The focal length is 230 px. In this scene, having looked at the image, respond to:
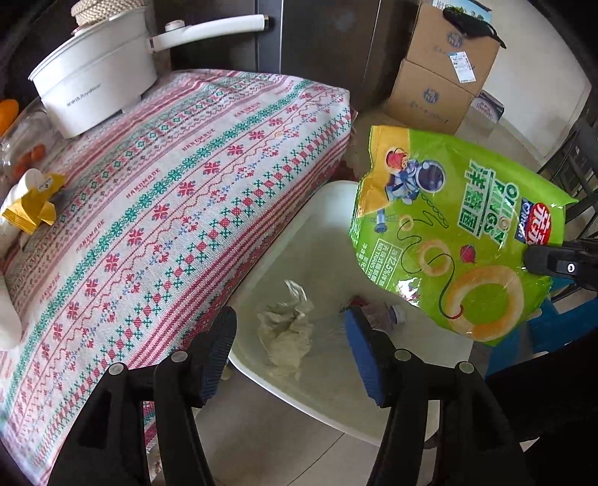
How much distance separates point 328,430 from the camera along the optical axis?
34.0cm

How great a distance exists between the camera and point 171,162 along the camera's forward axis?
7.38 inches

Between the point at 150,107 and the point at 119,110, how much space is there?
8.7 cm

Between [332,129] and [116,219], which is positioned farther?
[332,129]

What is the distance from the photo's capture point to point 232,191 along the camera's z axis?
0.551ft

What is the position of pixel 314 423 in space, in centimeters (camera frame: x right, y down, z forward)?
(4.2, 32.5, 34.5)

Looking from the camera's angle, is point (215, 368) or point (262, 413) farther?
point (262, 413)

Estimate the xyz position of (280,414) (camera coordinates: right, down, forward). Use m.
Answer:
(-0.022, 0.302, 0.350)

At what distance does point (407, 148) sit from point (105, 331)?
24.3cm

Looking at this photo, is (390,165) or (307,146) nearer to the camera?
(390,165)

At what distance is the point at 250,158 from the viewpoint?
18.6 cm

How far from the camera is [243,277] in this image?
0.164m

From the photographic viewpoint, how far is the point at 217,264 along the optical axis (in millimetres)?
144

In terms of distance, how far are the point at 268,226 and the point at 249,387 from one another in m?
0.340

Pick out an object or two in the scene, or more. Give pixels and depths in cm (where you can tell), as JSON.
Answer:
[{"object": "cardboard boxes", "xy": [441, 82], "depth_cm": 58.5}, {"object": "white bin", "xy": [284, 258]}, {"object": "patterned tablecloth", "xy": [209, 180], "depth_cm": 17.6}, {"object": "crumpled wrapper", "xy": [288, 337]}]

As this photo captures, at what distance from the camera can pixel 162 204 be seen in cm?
16.4

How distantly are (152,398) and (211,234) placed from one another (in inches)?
4.42

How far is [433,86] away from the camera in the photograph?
2.039ft
